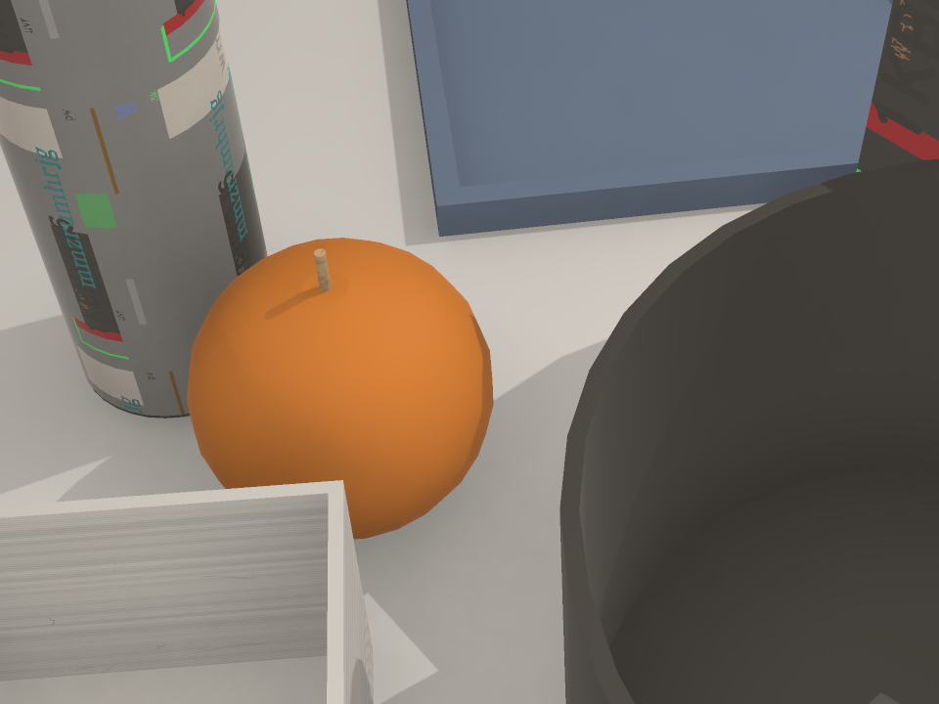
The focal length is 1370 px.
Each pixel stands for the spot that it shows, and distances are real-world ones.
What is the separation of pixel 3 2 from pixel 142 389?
0.11 m

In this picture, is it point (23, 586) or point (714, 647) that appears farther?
point (714, 647)

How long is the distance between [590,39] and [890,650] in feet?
0.78

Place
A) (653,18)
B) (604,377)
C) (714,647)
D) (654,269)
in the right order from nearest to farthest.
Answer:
(604,377), (714,647), (654,269), (653,18)

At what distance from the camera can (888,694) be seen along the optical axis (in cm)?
28.7

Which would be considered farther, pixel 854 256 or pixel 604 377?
pixel 854 256

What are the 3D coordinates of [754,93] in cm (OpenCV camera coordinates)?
(9.0, -8.1, 43.1)

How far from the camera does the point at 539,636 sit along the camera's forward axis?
1.000 ft

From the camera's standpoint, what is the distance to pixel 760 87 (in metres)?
0.43

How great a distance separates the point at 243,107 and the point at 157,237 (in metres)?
0.15

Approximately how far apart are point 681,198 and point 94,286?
0.17 m

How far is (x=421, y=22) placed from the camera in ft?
1.48

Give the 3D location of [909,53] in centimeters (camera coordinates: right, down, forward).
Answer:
(9.9, -6.7, 30.9)

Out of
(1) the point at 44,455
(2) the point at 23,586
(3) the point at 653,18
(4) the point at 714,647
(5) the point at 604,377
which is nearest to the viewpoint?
(5) the point at 604,377

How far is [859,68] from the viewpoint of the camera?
1.434 feet

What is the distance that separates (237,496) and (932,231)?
0.15 metres

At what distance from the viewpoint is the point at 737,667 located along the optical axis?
293 millimetres

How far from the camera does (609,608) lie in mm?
286

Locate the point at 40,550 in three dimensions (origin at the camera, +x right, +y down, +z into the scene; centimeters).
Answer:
(-8.3, 3.8, 26.5)

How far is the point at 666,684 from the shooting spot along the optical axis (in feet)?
0.95

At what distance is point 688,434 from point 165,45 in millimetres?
132

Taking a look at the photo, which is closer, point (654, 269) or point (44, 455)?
point (44, 455)

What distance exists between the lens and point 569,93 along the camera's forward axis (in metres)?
0.43
